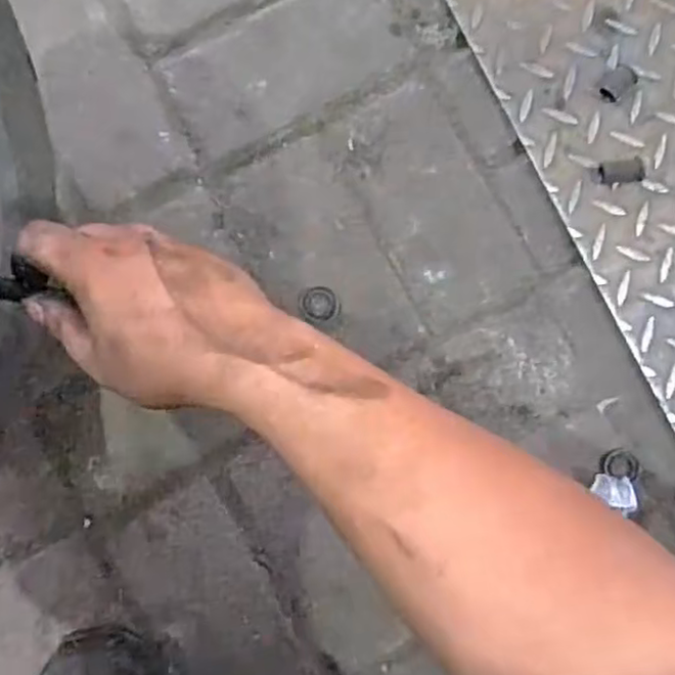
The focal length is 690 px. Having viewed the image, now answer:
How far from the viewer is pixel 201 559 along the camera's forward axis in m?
0.581

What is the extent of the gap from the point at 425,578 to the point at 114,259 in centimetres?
19.6

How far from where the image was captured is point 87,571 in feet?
1.919

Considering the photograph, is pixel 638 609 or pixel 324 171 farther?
pixel 324 171

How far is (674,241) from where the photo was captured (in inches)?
22.58

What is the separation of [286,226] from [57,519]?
30.5 centimetres

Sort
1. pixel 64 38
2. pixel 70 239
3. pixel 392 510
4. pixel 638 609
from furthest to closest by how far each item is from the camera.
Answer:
pixel 64 38, pixel 70 239, pixel 392 510, pixel 638 609

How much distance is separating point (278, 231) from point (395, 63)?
0.578 feet

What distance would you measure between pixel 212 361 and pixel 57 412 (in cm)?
32.0

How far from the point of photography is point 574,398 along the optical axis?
23.43 inches

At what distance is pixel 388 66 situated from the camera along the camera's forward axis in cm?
58.2

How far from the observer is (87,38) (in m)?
0.563

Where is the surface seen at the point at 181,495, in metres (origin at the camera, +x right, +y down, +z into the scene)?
(-0.127, 0.128, 0.581)

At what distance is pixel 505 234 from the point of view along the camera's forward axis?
0.585 meters

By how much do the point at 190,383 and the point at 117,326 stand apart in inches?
1.62

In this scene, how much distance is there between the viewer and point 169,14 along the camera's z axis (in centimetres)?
56.7

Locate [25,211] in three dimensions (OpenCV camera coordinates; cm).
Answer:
(-22.4, -9.1, 50.1)

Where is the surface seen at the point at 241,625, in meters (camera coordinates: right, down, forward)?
(-0.077, 0.233, 0.584)

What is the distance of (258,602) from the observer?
0.585 metres

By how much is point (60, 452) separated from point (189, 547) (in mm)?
131

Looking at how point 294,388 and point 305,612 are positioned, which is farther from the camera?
point 305,612

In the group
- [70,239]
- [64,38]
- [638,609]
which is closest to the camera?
[638,609]

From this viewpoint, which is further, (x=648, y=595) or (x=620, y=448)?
(x=620, y=448)
